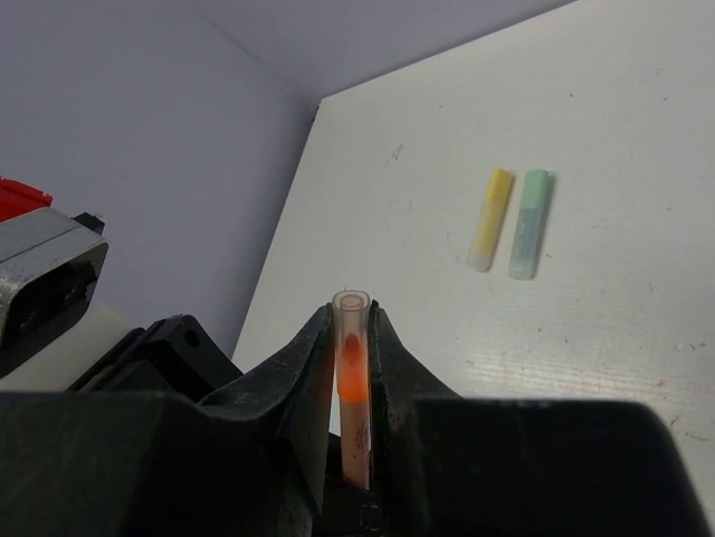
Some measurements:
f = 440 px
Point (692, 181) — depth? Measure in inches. 14.7 in
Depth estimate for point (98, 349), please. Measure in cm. 16.9 cm
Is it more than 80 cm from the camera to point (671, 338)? no
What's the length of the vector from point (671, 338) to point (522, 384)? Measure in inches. 5.0 in
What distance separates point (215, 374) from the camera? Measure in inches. 7.2 in
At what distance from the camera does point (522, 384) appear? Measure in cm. 40.3 cm
